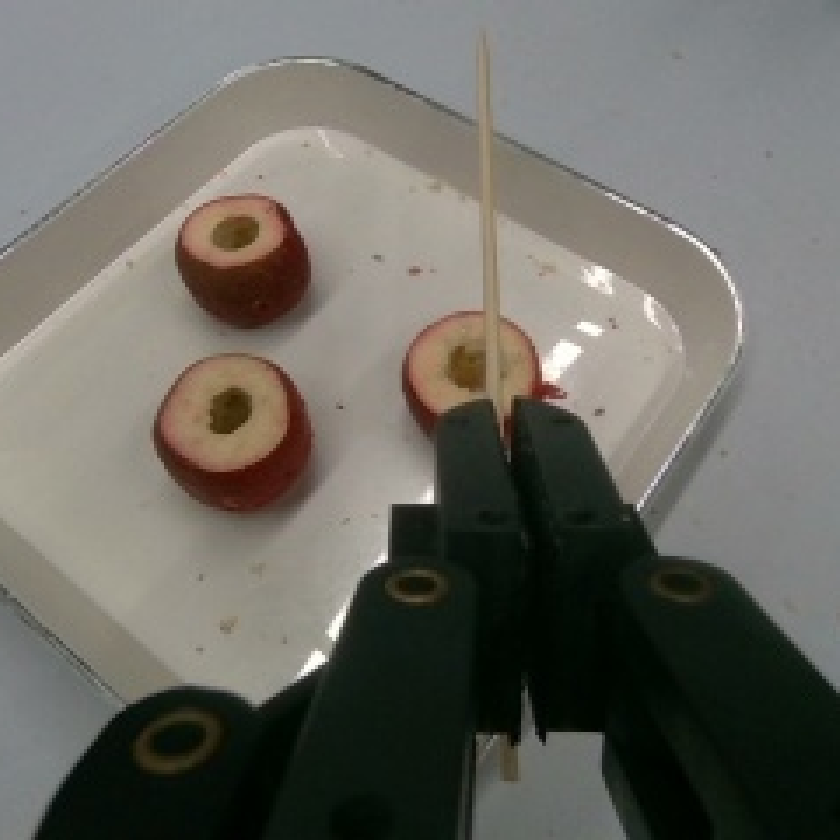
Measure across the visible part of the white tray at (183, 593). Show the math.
Actual size: about 15.0 cm
Edges: (14, 604), (456, 118)
Apparent size = sqrt((456 - 14)^2 + (604 - 118)^2) = 657 px
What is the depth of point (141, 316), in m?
0.186
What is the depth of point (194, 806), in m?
0.050
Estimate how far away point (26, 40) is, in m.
0.241
